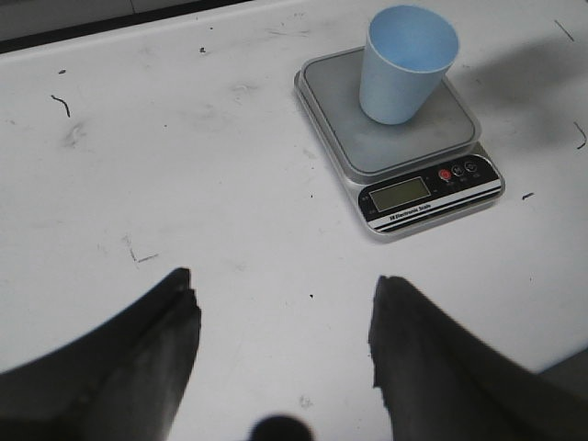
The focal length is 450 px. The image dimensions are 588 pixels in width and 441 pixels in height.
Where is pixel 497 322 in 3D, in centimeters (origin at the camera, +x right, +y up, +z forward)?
(17.1, -10.3, 38.3)

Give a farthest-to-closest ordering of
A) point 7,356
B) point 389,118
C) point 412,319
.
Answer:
1. point 389,118
2. point 7,356
3. point 412,319

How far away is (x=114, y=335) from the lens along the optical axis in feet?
0.272

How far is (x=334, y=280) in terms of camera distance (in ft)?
1.276

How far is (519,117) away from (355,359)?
1.056 ft

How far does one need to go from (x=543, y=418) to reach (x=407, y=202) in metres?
0.353

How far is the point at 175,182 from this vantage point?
0.423 metres

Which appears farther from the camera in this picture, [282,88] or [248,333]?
[282,88]

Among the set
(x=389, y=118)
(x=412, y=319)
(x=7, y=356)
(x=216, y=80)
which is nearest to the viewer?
(x=412, y=319)

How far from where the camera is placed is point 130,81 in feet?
1.567

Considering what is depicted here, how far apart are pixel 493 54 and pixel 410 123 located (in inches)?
7.59

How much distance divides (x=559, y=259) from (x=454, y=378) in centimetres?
39.9

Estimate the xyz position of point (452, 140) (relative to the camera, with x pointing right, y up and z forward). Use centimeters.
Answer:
(14.9, 5.7, 42.7)

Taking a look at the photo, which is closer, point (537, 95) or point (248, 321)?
point (248, 321)

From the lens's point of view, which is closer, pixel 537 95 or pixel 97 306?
pixel 97 306

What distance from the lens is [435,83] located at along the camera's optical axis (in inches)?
14.74

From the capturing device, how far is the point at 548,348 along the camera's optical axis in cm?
37.5

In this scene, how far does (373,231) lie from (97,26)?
0.384 metres

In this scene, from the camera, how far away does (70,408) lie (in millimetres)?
61

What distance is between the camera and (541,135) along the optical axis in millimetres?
484

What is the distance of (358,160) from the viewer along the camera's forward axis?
16.06 inches

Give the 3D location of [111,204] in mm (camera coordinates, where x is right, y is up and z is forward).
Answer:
(-165, -4, 408)

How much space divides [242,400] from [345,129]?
24.8cm
